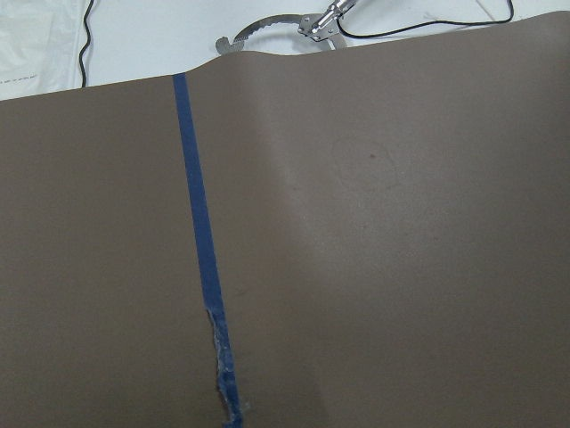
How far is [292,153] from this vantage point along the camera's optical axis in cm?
28.7

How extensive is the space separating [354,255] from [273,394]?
3.54 inches

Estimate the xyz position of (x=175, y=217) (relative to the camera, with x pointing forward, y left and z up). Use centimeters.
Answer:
(26.0, 6.9, 0.0)

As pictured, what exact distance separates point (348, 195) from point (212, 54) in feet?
1.11

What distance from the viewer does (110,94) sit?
0.32 m

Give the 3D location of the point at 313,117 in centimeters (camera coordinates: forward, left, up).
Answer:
(30.6, -2.0, 7.3)

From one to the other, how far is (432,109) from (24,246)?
292 mm

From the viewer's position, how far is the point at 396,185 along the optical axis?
27.4 cm

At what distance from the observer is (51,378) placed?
21.0cm

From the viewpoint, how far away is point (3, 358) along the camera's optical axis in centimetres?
21.5

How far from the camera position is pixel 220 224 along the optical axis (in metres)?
0.26

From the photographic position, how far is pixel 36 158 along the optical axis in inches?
11.28

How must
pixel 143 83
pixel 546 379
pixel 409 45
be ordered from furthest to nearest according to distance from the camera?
pixel 409 45 > pixel 143 83 > pixel 546 379

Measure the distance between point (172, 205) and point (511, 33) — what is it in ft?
1.06

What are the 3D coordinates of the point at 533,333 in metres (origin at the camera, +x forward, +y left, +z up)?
(0.221, -0.133, -0.062)

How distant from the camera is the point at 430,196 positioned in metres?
0.27

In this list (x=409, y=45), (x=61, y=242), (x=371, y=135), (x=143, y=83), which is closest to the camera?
(x=61, y=242)

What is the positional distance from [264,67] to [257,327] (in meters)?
0.21

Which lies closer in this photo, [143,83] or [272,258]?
[272,258]

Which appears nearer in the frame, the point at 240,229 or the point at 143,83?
the point at 240,229

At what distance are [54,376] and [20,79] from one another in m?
0.42

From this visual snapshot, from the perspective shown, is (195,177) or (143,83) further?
(143,83)

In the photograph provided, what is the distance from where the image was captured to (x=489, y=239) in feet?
0.83
